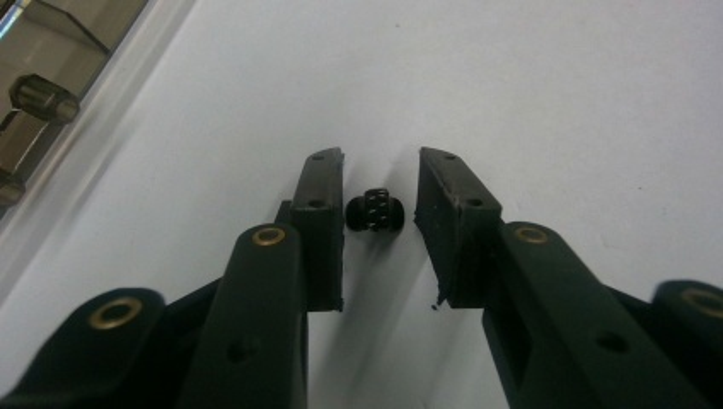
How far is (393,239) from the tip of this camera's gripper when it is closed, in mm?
15

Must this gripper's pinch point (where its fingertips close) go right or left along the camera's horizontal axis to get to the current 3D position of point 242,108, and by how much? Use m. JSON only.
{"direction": "left", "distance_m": 0.041}

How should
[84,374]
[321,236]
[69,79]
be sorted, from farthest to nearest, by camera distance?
[69,79] > [321,236] > [84,374]

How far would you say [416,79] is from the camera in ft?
0.388

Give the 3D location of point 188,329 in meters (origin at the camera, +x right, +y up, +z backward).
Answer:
(-0.030, -0.022, -0.065)

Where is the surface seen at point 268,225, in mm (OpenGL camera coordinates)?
(-19, -4, -76)

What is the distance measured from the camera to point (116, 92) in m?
0.114

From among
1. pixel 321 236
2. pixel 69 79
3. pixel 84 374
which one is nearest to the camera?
pixel 84 374

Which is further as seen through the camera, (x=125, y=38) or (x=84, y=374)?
(x=125, y=38)

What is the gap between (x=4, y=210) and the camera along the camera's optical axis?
10.3 centimetres

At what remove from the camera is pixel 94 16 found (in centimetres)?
10.4

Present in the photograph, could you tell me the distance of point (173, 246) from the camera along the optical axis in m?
0.105

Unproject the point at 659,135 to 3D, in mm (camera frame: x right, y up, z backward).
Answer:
(95, 22, -118)

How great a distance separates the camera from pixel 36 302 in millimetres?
101

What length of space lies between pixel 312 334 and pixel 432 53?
0.095m

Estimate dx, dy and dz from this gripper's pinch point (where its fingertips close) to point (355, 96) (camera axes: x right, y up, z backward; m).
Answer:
(-0.007, 0.030, -0.009)

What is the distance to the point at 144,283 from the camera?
0.337 ft

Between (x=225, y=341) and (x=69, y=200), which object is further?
(x=69, y=200)

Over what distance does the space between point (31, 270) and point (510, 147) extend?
144 millimetres

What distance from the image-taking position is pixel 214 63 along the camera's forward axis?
0.117 m

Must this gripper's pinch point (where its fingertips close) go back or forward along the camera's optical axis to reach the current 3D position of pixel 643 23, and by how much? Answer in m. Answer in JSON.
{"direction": "forward", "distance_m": 0.018}

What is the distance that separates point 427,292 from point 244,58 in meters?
0.092

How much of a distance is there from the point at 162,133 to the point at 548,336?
0.370ft

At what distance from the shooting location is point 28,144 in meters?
0.096

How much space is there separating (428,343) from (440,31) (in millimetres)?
98
